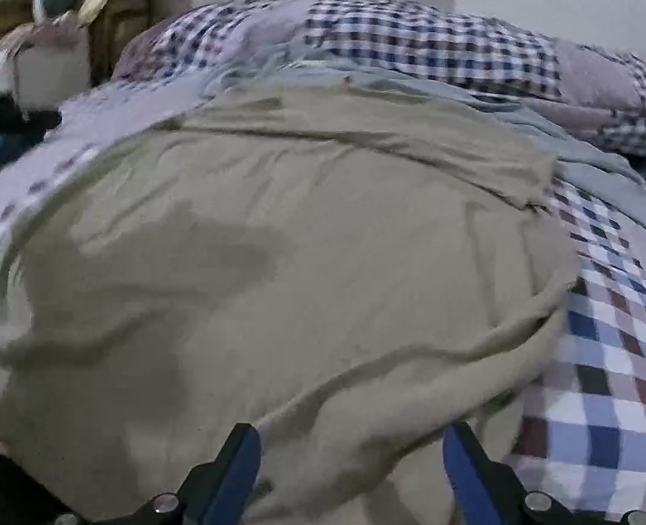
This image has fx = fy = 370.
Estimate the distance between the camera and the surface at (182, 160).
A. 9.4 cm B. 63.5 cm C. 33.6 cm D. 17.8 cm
C
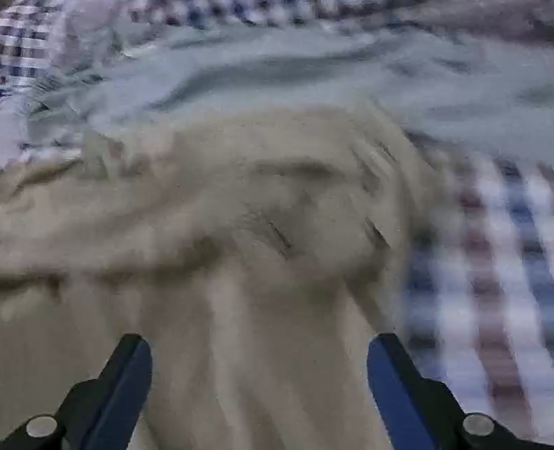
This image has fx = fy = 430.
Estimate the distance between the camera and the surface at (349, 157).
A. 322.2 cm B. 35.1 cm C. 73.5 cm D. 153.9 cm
B
